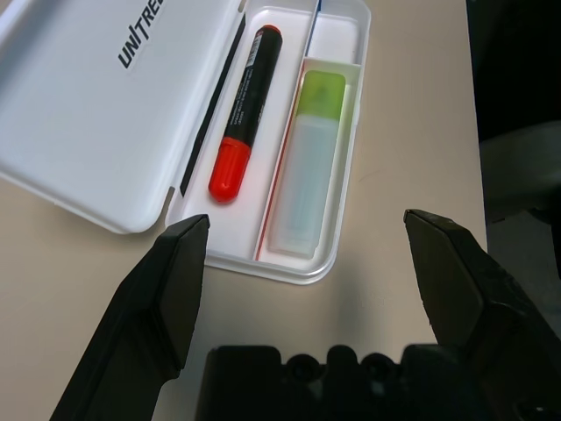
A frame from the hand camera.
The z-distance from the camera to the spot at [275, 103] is 8in.
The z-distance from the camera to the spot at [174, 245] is 4in.
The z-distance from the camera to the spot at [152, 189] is 7in.
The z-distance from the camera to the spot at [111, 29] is 6in.
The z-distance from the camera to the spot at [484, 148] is 16in.
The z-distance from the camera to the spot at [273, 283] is 7in.
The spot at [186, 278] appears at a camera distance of 4in.
